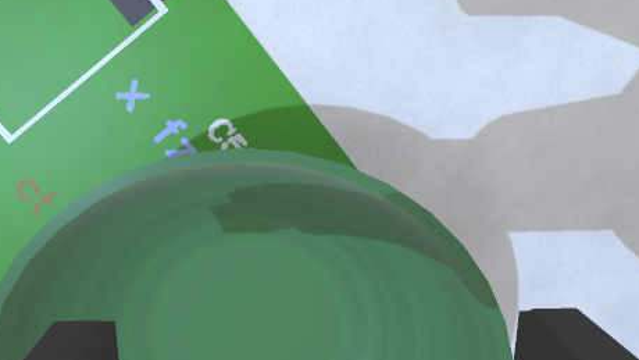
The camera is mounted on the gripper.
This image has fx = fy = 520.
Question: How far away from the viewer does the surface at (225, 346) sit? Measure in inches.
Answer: 7 inches from the camera.

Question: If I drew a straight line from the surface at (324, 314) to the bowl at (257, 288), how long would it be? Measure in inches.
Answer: About 1 inch apart.

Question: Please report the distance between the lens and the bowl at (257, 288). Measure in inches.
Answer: It's about 6 inches away.

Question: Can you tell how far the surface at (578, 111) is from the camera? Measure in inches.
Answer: Roughly 6 inches.

